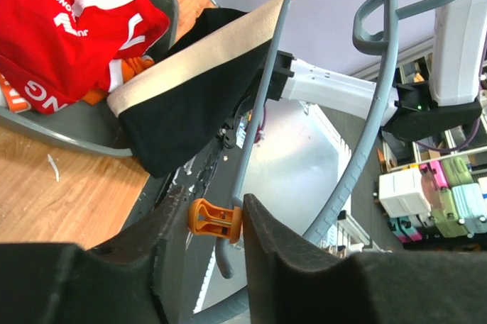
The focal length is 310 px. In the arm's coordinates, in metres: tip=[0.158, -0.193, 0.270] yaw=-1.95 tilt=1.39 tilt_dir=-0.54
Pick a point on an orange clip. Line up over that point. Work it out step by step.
Orange clip: pixel (208, 217)
Going straight down, the gripper lands at: (49, 251)
Error right in the picture ≈ -0.010 m (as if seen from straight overhead; perspective puts the point's pixel right of the landing spot)
Error up in the picture ≈ -0.015 m (as if seen from straight overhead; perspective puts the point's pixel above the landing spot)
Picture right, in the arm's axes = (cos(yaw), sin(yaw)) = (cos(-1.95), sin(-1.95)) = (-0.370, -0.929)
Picture up, in the arm's axes = (-sin(yaw), cos(yaw)) = (0.929, -0.370)
Move = error right × picture right + error up × picture up = -0.010 × (-0.370, -0.929) + (-0.015) × (0.929, -0.370) = (-0.010, 0.015) m
Target = tip + move = (0.158, -0.193) + (-0.010, 0.015) = (0.148, -0.178) m
Length of the move = √((-0.010)² + 0.015²) = 0.018 m
Lined up before moving (within 0.02 m)? 0.018 < 0.02, so yes
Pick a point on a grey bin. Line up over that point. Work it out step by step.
Grey bin: pixel (18, 118)
Going straight down, the gripper lands at: (49, 251)
Error right in the picture ≈ -0.073 m
Error up in the picture ≈ 0.105 m
Picture right, in the arm's axes = (cos(yaw), sin(yaw)) = (cos(-1.95), sin(-1.95)) = (-0.370, -0.929)
Picture up, in the arm's axes = (-sin(yaw), cos(yaw)) = (0.929, -0.370)
Move = error right × picture right + error up × picture up = -0.073 × (-0.370, -0.929) + 0.105 × (0.929, -0.370) = (0.125, 0.029) m
Target = tip + move = (0.158, -0.193) + (0.125, 0.029) = (0.283, -0.164) m
Length of the move = √(0.125² + 0.029²) = 0.128 m
Lined up before moving (within 0.02 m)? 0.128 ≥ 0.02, so no
